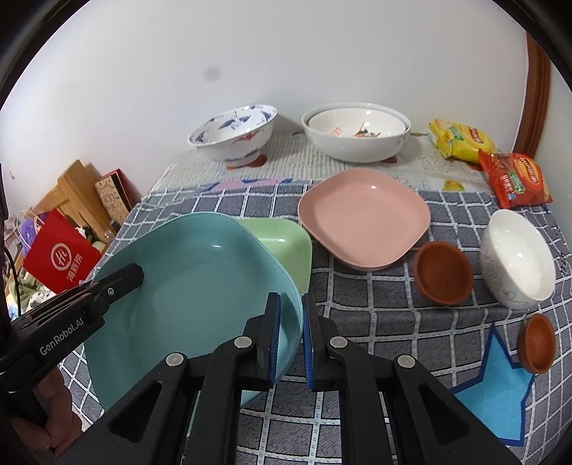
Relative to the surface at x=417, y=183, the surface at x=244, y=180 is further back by 6 centimeters.
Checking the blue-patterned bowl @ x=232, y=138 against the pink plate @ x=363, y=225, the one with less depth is the pink plate.
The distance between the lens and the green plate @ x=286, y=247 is 23 centimeters.
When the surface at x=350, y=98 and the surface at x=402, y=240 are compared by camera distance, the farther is the surface at x=350, y=98.
